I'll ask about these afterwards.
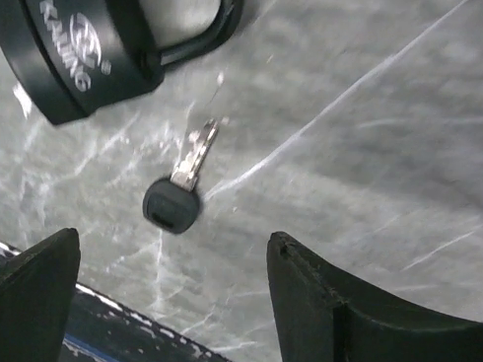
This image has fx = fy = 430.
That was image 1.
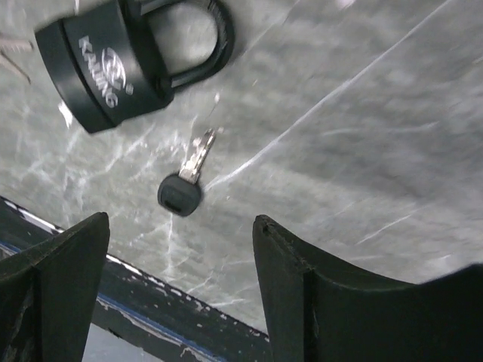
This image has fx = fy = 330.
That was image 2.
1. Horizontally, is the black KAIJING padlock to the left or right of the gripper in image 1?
Left
